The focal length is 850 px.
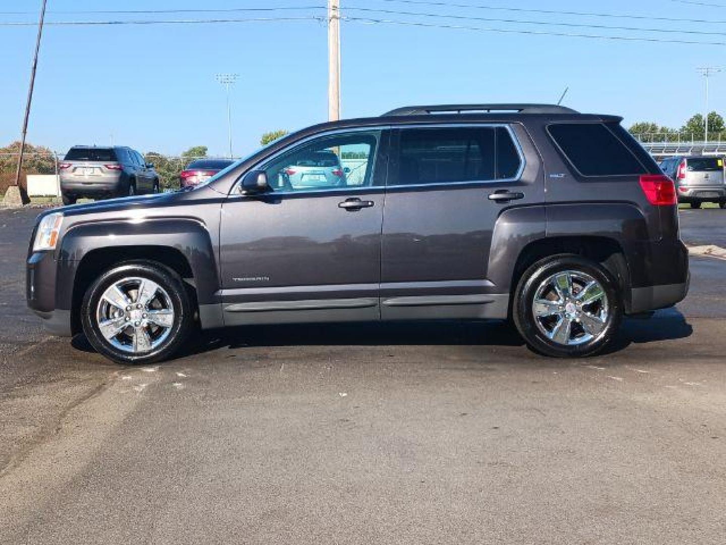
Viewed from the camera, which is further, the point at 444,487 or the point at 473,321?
the point at 473,321

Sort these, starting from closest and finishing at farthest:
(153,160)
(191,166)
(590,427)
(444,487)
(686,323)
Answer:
(444,487) → (590,427) → (686,323) → (191,166) → (153,160)

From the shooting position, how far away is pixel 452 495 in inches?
154

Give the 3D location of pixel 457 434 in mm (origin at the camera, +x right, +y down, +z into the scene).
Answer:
(528, 908, 4785)

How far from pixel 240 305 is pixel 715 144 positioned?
75.5 metres

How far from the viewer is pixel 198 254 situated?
652cm

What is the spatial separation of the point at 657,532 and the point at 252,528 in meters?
1.67

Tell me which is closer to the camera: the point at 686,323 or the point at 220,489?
the point at 220,489

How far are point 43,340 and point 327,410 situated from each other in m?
3.38

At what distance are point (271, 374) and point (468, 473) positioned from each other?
2.37 metres

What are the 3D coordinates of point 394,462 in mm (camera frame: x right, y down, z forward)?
(160, 968, 4332)

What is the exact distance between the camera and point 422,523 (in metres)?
3.60

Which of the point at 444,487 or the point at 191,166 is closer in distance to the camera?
the point at 444,487

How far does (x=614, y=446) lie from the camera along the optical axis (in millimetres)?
4559

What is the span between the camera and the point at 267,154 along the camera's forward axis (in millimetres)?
6742

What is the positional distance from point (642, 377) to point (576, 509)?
2597 mm

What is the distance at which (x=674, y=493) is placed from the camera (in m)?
3.91

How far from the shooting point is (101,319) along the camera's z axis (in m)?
6.61

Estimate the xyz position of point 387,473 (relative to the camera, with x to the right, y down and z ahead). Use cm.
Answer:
(12, 99, 418)

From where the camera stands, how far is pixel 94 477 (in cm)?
418

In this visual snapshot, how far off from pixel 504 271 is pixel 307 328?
7.38 ft

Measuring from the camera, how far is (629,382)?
19.5 ft

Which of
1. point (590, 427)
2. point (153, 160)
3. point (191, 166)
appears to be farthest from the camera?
point (153, 160)
